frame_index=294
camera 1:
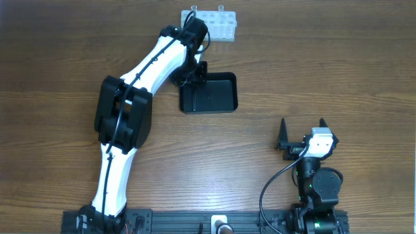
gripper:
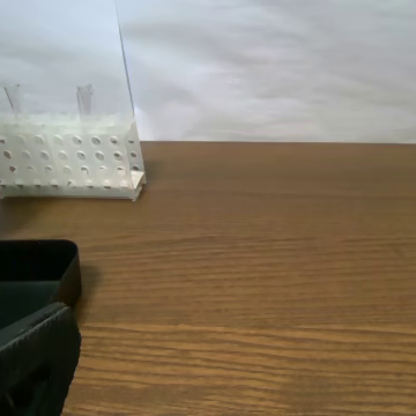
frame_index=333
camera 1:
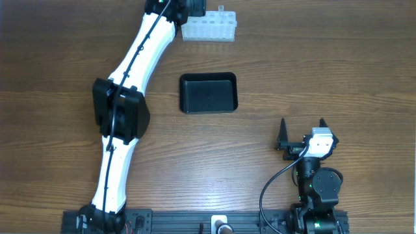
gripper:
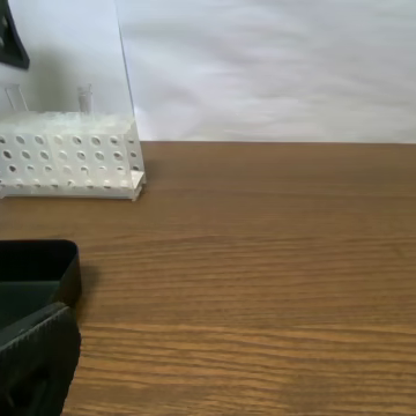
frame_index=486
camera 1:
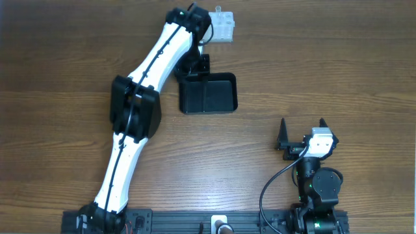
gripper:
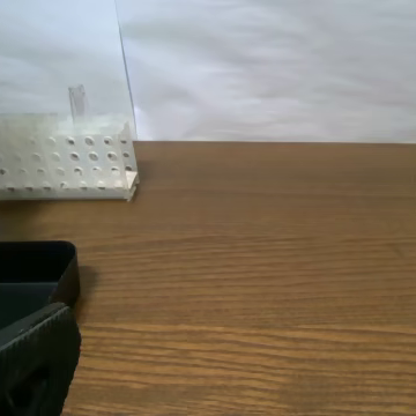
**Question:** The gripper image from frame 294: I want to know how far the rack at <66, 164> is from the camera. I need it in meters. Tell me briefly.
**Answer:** Roughly 0.451 metres from the viewpoint.

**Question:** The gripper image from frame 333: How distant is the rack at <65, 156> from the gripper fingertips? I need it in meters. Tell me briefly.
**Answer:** 0.426 metres away.

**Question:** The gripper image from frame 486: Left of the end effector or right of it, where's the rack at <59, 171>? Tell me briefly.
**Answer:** The rack at <59, 171>? left.

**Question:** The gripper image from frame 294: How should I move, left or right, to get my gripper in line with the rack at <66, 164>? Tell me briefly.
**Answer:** Left, as far as I can tell.

